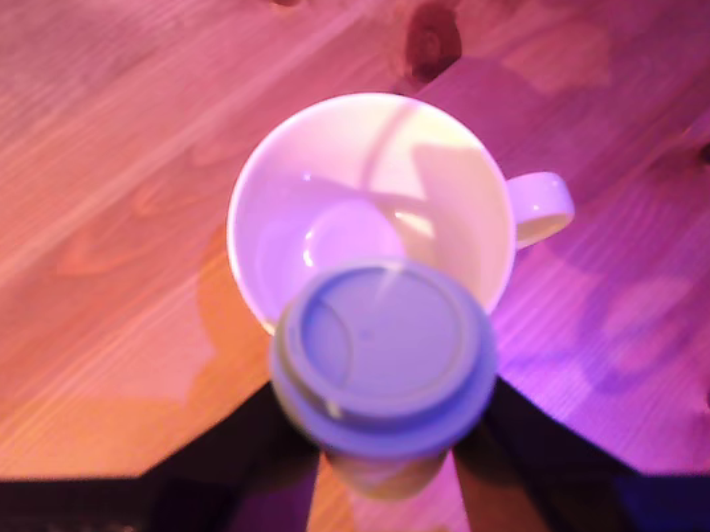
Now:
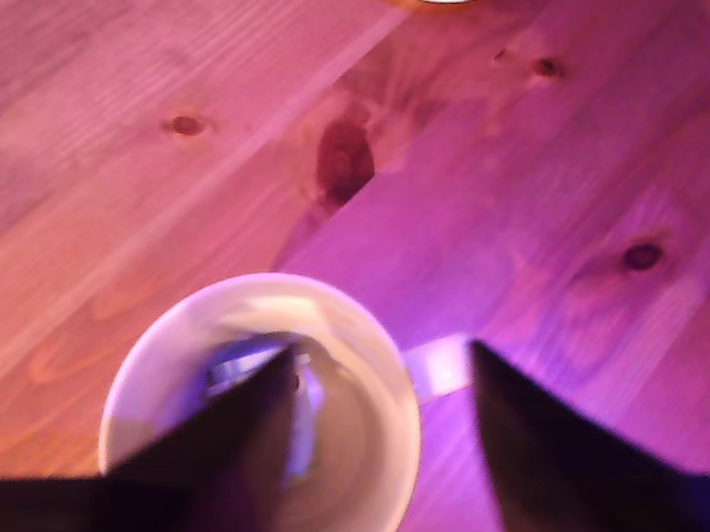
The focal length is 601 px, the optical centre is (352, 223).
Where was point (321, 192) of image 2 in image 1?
[408, 69]
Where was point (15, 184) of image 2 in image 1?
[123, 38]
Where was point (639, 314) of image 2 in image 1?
out of view
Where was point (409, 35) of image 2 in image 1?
out of view
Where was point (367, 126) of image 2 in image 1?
[457, 10]
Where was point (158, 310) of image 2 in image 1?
hidden
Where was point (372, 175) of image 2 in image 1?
[459, 56]
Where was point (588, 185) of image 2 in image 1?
[671, 82]
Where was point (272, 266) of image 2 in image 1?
hidden
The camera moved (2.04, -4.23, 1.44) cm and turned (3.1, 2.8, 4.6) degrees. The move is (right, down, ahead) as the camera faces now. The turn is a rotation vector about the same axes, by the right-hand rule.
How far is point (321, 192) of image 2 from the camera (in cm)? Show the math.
Same point in image 1: (408, 69)
Lens distortion: small
With the camera's turn undone = (408, 69) rotated by (-3.1, -2.8, -4.6) degrees = (367, 101)
Shift in y = 101 - 192 = -91 px
Pixels from centre = 101 - 223 = -122 px
Depth = (focal length * move down - pixels from centre * move ahead) / shift = (601 * (-4.23) - (-122) * 1.44) / (-91) = (-2542.23 - (-175.68)) / (-91) = -2366.55 / (-91) = 26.0 cm
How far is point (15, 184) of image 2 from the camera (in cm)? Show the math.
Same point in image 1: (123, 38)
Lens distortion: small
With the camera's turn undone = (123, 38) rotated by (-3.1, -2.8, -4.6) degrees = (79, 90)
Shift in y = 90 - 184 = -94 px
Pixels from centre = 90 - 223 = -133 px
Depth = (focal length * move down - pixels from centre * move ahead) / shift = (601 * (-4.23) - (-133) * 1.44) / (-94) = (-2542.23 - (-191.52)) / (-94) = -2350.71 / (-94) = 25.0 cm
